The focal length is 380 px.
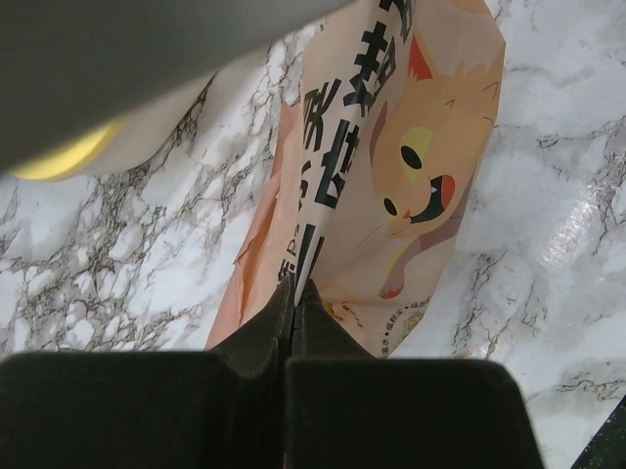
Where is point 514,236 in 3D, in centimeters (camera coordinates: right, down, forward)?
(13.6, -0.2, 26.0)

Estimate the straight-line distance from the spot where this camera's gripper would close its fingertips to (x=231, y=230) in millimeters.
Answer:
176

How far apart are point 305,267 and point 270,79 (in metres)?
0.244

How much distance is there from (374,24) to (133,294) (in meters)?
0.300

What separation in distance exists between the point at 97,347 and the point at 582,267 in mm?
388

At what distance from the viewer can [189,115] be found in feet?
1.078

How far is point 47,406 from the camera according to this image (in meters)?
0.031

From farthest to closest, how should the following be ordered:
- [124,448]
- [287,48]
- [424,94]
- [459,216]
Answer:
[287,48] → [459,216] → [424,94] → [124,448]

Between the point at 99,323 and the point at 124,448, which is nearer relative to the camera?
the point at 124,448

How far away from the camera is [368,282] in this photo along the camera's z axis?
0.589 ft

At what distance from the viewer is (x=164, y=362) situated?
34 millimetres

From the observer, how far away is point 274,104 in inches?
12.18

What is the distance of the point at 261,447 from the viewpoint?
0.064m

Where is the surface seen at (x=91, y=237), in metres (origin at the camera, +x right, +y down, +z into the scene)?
(-0.204, -0.001, 0.346)

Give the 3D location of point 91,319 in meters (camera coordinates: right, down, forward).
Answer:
(-0.201, 0.072, 0.341)

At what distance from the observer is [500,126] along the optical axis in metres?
0.266

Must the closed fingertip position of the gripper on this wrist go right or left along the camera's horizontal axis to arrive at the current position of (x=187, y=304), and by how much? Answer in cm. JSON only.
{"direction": "left", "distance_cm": 10.0}

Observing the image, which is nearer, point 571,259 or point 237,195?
point 571,259

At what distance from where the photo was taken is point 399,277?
19.0cm

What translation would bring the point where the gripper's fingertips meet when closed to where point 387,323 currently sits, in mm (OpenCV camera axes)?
(44, 25, 50)

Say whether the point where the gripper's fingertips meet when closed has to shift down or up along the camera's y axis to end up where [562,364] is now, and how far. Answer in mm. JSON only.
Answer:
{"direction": "down", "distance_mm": 64}

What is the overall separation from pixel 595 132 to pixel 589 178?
0.102ft

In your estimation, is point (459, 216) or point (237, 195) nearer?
point (459, 216)

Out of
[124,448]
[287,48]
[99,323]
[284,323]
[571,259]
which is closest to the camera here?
[124,448]

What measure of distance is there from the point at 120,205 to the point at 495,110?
30.6 centimetres

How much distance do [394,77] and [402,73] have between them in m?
0.012

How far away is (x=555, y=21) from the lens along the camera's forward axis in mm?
262
